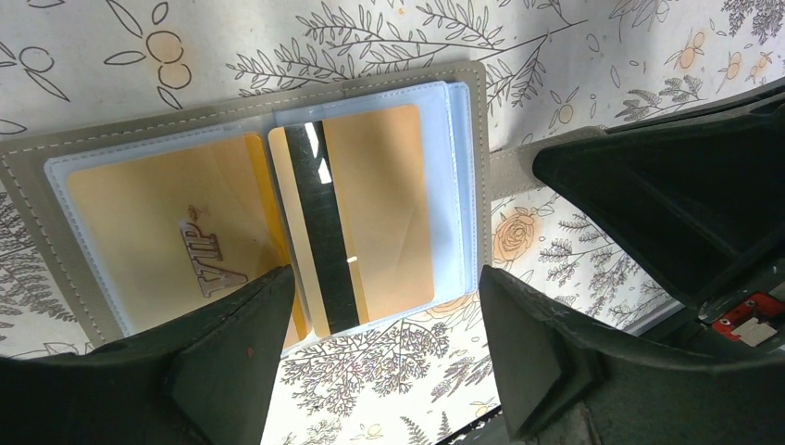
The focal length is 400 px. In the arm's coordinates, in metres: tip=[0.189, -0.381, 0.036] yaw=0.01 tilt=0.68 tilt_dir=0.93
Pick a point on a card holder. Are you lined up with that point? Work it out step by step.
Card holder: pixel (180, 130)
Where the gripper would land if lowered vertically: (371, 260)
Offset right in the image ≈ -0.061 m
Offset up in the image ≈ 0.055 m
Image right, in the arm's axes = (cos(yaw), sin(yaw)) = (cos(0.01), sin(0.01)) = (1.000, 0.010)
Image up, in the arm's axes = (-sin(yaw), cos(yaw)) = (-0.010, 1.000)
Move = offset right × image right + offset up × image up = -0.061 × (1.000, 0.010) + 0.055 × (-0.010, 1.000) = (-0.062, 0.054) m
Target = tip + move = (0.189, -0.381) + (-0.062, 0.054) = (0.127, -0.327) m
Length of the move = √((-0.062)² + 0.054²) = 0.082 m
Lined up (within 0.02 m)? 0.082 ≥ 0.02, so no
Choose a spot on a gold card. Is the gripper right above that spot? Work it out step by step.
Gold card: pixel (178, 208)
Where the gripper would land if lowered vertically: (371, 260)
Offset right in the image ≈ -0.067 m
Offset up in the image ≈ 0.030 m
Image right, in the arm's axes = (cos(yaw), sin(yaw)) = (cos(0.01), sin(0.01)) = (1.000, 0.010)
Image up, in the arm's axes = (-sin(yaw), cos(yaw)) = (-0.010, 1.000)
Move = offset right × image right + offset up × image up = -0.067 × (1.000, 0.010) + 0.030 × (-0.010, 1.000) = (-0.067, 0.029) m
Target = tip + move = (0.189, -0.381) + (-0.067, 0.029) = (0.122, -0.352) m
Length of the move = √((-0.067)² + 0.029²) = 0.073 m
Lined up (within 0.02 m)? 0.073 ≥ 0.02, so no
